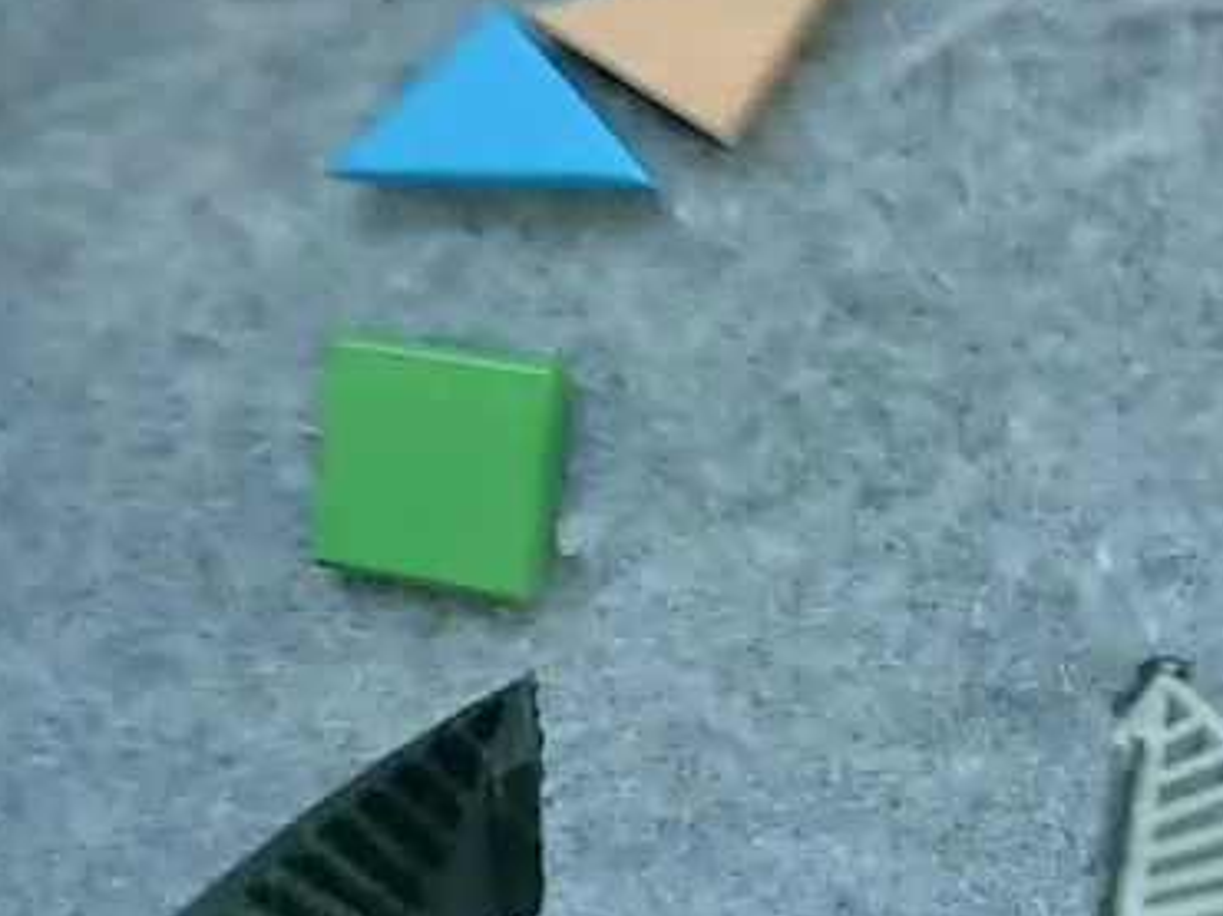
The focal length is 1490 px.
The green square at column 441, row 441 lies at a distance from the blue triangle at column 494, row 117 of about 2 in.
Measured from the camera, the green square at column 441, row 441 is 8 in away.
